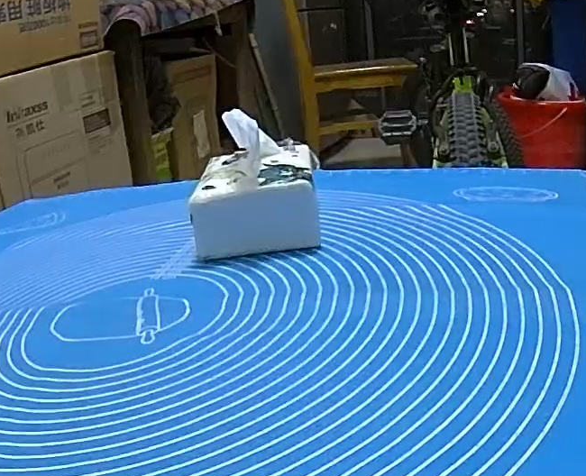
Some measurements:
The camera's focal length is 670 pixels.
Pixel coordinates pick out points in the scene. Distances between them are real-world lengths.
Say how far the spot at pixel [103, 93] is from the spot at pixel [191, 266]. 1014 mm
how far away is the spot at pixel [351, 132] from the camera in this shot 2337 mm
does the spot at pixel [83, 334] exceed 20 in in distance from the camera nope
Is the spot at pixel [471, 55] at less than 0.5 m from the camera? nope
